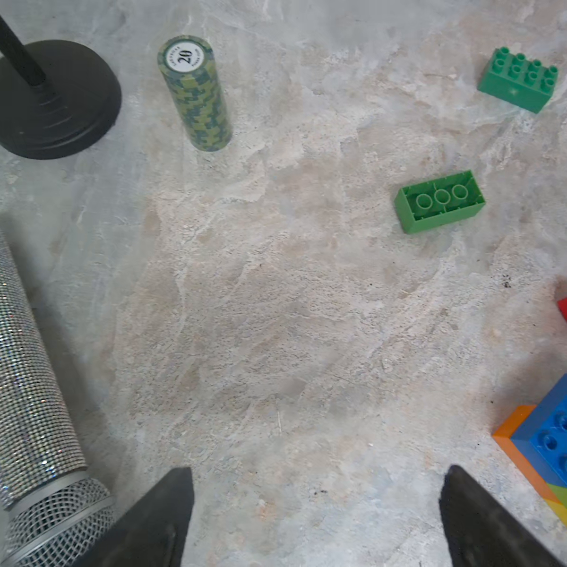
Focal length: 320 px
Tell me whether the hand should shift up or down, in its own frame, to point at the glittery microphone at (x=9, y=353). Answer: Down.
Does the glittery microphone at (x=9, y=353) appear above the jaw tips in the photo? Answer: Yes.
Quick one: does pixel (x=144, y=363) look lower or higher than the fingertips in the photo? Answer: Higher.
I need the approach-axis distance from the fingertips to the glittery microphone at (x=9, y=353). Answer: 9.5 cm.
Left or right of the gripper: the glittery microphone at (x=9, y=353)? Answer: Left.
